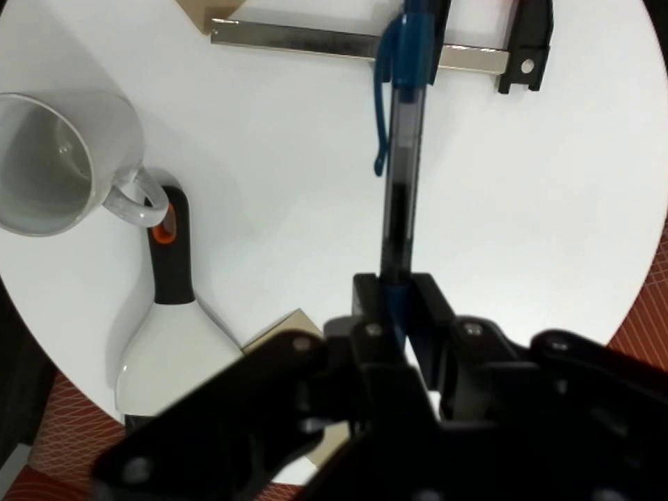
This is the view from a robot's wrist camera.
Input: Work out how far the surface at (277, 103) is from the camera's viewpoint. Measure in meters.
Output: approximately 0.414 meters
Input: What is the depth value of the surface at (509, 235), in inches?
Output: approximately 18.5 inches
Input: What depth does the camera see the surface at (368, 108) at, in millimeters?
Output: approximately 420 millimeters
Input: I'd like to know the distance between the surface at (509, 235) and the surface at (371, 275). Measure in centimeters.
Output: approximately 33.7 centimeters
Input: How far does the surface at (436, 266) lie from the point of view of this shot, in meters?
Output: approximately 0.479 meters
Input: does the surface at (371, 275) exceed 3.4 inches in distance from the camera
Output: yes
